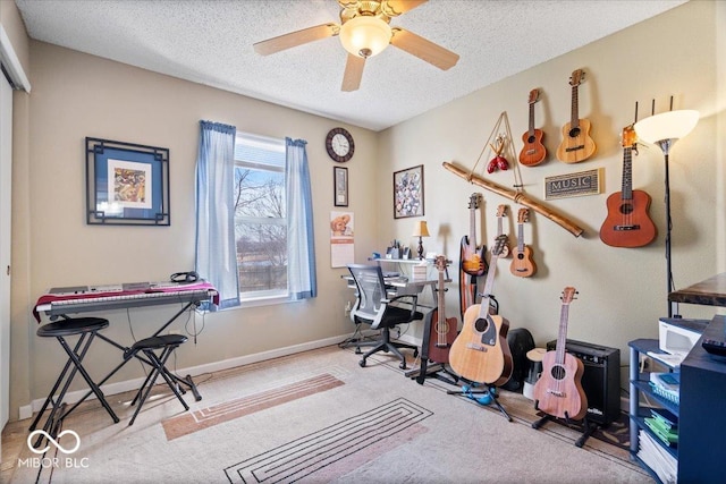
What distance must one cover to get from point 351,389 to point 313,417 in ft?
1.65

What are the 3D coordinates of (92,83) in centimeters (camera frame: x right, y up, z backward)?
(-211, 124, -263)

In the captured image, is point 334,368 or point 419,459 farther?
point 334,368

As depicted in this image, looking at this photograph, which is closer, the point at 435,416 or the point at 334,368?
the point at 435,416

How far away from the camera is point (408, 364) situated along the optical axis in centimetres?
329

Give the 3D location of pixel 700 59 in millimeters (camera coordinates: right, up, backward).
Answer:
(2084, 1128, -2082)

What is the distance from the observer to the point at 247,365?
10.9 feet

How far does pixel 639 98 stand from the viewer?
7.59 ft

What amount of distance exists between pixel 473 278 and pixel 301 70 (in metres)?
2.45

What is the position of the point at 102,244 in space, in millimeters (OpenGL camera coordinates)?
(-2054, -18, -2660)

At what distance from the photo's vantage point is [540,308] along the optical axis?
283cm

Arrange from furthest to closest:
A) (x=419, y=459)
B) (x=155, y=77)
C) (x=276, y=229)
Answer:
1. (x=276, y=229)
2. (x=155, y=77)
3. (x=419, y=459)

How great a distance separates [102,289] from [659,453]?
3.43 m

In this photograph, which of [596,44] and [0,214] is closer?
[0,214]

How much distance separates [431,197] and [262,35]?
7.42 ft

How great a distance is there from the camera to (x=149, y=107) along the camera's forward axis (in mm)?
2871

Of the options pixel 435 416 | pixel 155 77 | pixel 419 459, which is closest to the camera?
pixel 419 459

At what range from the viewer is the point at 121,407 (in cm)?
246

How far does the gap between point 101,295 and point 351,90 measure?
2173 mm

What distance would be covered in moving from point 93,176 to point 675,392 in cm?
384

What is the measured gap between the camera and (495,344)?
2.44 m

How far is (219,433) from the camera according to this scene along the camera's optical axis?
212 centimetres

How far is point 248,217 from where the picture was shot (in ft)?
11.5
